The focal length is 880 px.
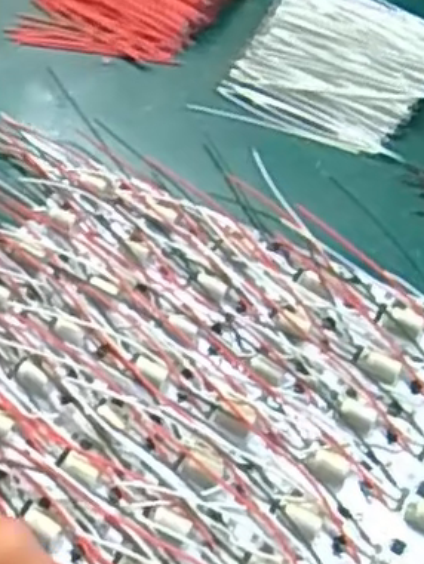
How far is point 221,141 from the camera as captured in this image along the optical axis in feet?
1.313

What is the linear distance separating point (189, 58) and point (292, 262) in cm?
14.2

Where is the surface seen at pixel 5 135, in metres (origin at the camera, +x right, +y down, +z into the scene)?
(-0.094, -0.066, 0.391)

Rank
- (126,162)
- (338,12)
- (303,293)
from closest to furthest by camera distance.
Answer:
(303,293) → (126,162) → (338,12)

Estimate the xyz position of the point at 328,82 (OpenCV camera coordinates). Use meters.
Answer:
(0.053, -0.092, 0.408)

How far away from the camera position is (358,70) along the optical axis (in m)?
0.408

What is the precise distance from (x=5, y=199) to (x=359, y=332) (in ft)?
0.521

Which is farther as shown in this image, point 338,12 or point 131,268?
point 338,12

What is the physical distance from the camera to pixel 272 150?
39.5 cm

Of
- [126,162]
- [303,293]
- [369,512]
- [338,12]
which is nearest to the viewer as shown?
[369,512]

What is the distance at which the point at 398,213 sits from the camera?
0.374 metres

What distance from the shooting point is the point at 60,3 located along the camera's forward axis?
1.487 ft

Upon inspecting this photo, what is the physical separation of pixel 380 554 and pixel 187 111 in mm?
217

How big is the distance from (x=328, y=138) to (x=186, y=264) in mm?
99

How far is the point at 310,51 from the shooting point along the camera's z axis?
1.362ft

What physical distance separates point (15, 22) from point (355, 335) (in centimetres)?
24.4

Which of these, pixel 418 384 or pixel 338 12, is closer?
pixel 418 384

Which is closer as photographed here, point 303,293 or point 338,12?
point 303,293

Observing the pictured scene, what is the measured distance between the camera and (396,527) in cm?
29.0

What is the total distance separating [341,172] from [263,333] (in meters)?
0.097

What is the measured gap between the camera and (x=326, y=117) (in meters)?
0.403

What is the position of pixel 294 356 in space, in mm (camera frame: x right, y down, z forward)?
(30, 27, 324)

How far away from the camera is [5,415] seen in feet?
0.995
